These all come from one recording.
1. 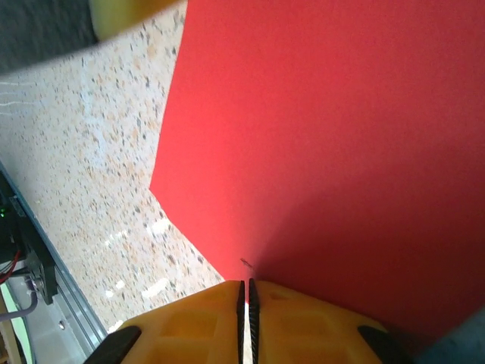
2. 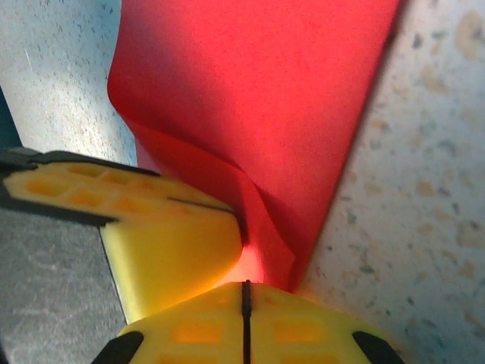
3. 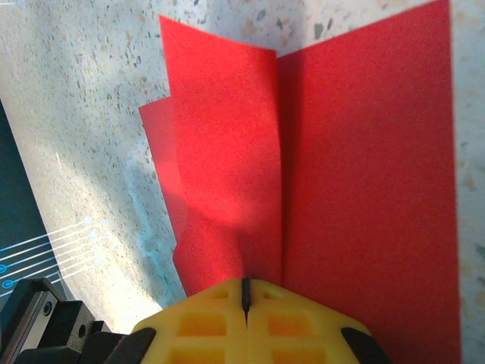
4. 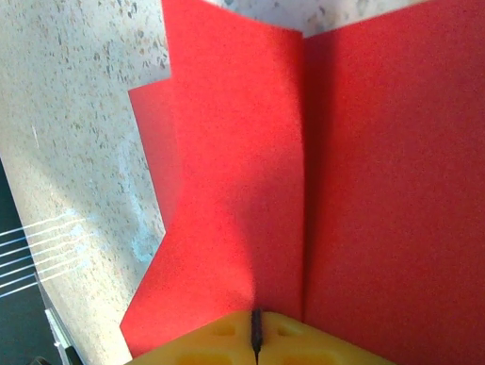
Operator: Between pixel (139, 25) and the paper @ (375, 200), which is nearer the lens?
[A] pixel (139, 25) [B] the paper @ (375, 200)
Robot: B
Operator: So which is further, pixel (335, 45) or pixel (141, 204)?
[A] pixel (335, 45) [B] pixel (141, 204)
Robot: B
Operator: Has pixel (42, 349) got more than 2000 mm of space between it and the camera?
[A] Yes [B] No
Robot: B
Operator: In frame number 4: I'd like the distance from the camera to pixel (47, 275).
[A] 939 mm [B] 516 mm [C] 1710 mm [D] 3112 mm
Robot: B
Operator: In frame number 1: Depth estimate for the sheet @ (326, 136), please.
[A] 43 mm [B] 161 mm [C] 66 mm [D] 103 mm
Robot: C
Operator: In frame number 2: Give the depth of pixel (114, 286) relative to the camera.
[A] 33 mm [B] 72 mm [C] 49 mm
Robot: B
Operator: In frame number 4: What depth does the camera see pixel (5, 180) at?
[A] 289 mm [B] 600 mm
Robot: B
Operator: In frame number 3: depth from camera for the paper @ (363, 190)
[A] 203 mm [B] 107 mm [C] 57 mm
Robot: C
